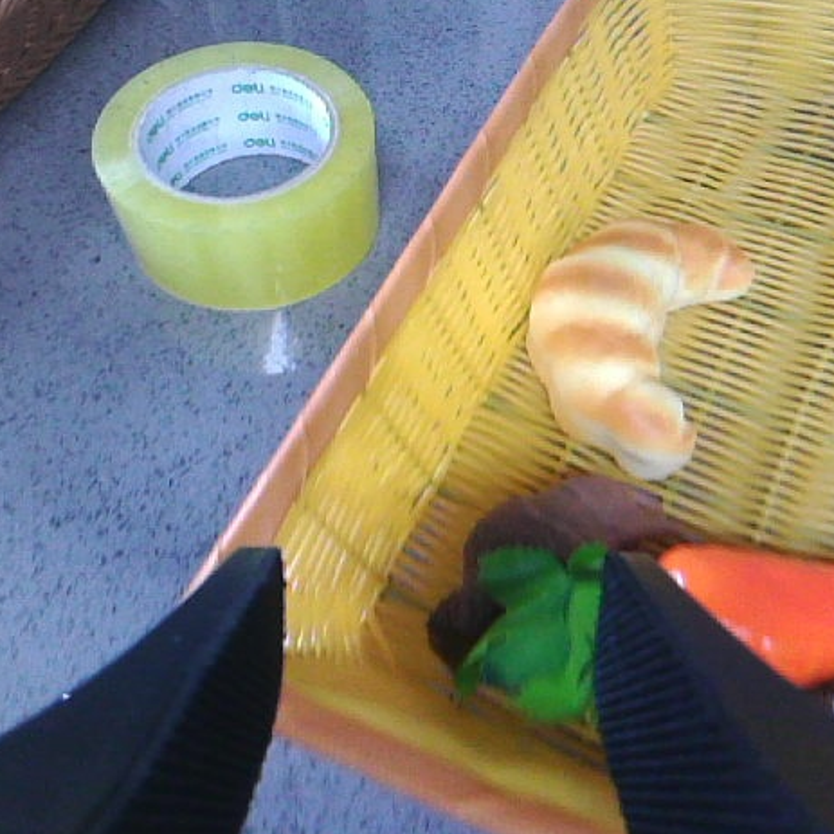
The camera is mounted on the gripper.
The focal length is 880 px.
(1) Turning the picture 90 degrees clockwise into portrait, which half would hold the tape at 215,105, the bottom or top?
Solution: top
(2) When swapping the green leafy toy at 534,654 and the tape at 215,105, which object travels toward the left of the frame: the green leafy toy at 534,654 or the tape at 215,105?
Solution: the green leafy toy
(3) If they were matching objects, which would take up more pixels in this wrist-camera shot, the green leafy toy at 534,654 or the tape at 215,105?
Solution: the green leafy toy
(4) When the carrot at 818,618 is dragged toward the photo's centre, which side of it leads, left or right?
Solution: left
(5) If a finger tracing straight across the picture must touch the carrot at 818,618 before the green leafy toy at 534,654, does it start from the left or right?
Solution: right
